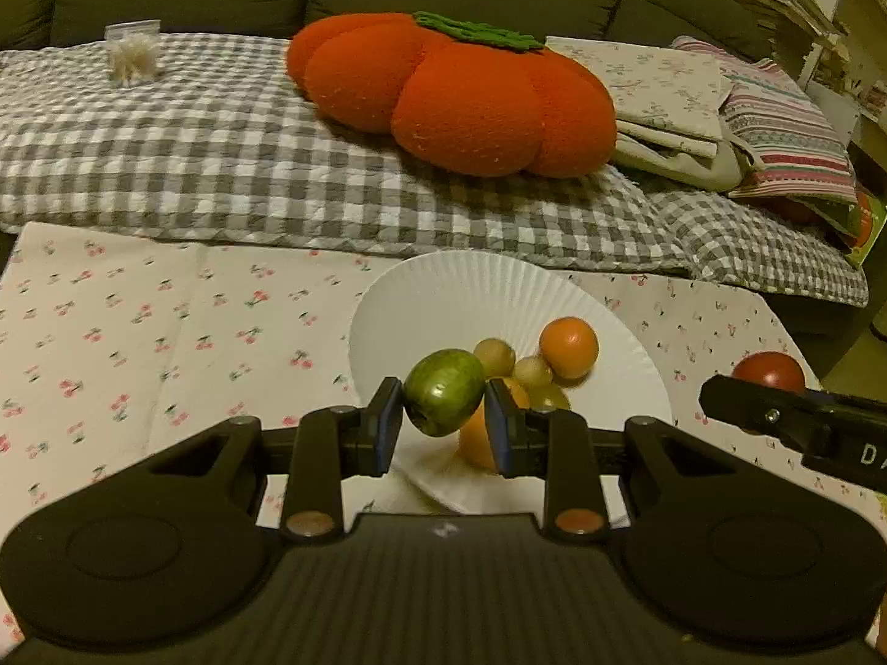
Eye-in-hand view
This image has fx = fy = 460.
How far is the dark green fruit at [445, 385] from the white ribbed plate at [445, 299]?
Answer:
about 16.7 centimetres
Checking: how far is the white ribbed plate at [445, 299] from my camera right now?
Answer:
about 31.1 centimetres
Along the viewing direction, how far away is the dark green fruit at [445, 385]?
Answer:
about 14.6 centimetres
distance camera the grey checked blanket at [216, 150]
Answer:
about 33.8 centimetres
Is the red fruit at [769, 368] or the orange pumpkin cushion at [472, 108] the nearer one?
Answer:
the red fruit
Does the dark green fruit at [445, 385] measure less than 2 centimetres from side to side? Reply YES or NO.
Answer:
NO
